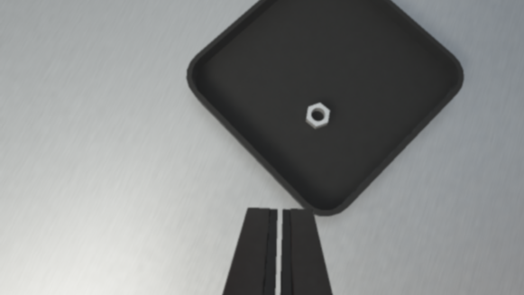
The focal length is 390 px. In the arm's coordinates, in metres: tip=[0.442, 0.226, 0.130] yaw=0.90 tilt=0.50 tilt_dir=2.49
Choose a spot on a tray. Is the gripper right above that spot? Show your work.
Tray: pixel (332, 66)
Spot straight below the gripper: (282, 228)
Error right in the image ≈ 0.037 m
Error up in the image ≈ 0.126 m
Image right, in the arm's axes = (cos(yaw), sin(yaw)) = (cos(0.90), sin(0.90)) = (0.622, 0.783)
Image up, in the arm's axes = (-sin(yaw), cos(yaw)) = (-0.783, 0.622)
Move = error right * image right + error up * image up = 0.037 * (0.622, 0.783) + 0.126 * (-0.783, 0.622) = (-0.076, 0.107) m
Target = tip + move = (0.442, 0.226) + (-0.076, 0.107) = (0.366, 0.333) m
Length of the move = sqrt((-0.076)^2 + 0.107^2) = 0.131 m
Lined up (within 0.02 m)? 0.131 >= 0.02, so no
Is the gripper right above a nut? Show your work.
Nut: pixel (322, 110)
Spot straight below the gripper: (282, 228)
Error right in the image ≈ 0.029 m
Error up in the image ≈ 0.088 m
Image right, in the arm's axes = (cos(yaw), sin(yaw)) = (cos(0.90), sin(0.90)) = (0.622, 0.783)
Image up, in the arm's axes = (-sin(yaw), cos(yaw)) = (-0.783, 0.622)
Move = error right * image right + error up * image up = 0.029 * (0.622, 0.783) + 0.088 * (-0.783, 0.622) = (-0.051, 0.077) m
Target = tip + move = (0.442, 0.226) + (-0.051, 0.077) = (0.391, 0.303) m
Length of the move = sqrt((-0.051)^2 + 0.077^2) = 0.092 m
Lined up (within 0.02 m)? 0.092 >= 0.02, so no
